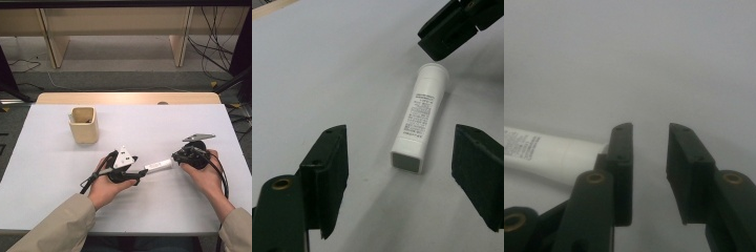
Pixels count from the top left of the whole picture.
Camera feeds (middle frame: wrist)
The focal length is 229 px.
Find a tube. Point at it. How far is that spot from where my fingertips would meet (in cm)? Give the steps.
Where the fingertips would meet: pixel (401, 141), depth ≈ 11.4 cm
Tube: pixel (421, 118), depth ≈ 15.5 cm
Ahead = object depth − fingertip depth = 15.5 − 11.4 = 4.1 cm
Right of the fingertips ≈ 1.7 cm
Down from the fingertips ≈ -1.3 cm
Straight-line distance = √(ahead² + right² + down²) = √(4.1² + 1.7² + (-1.3)²) = 4.6 cm
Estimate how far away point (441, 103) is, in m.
0.191
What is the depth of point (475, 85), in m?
0.206
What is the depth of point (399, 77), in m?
0.219
